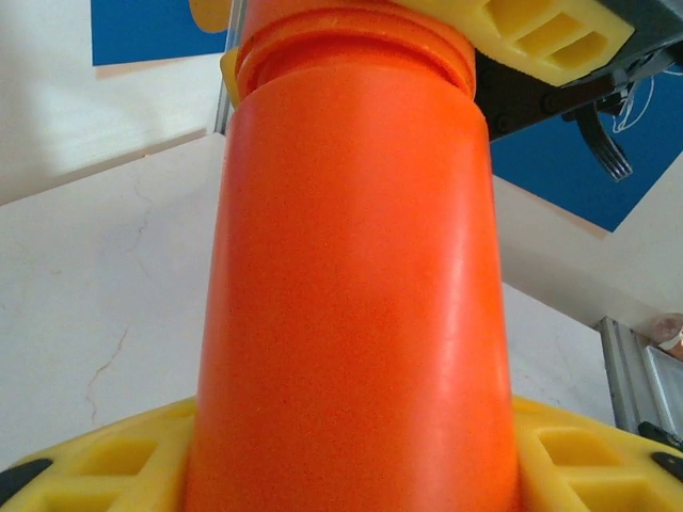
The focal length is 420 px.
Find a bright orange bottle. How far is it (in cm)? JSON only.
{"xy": [354, 394], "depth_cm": 5.6}
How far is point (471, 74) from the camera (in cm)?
7.9
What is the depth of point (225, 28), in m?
0.664
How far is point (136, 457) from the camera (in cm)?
6.9
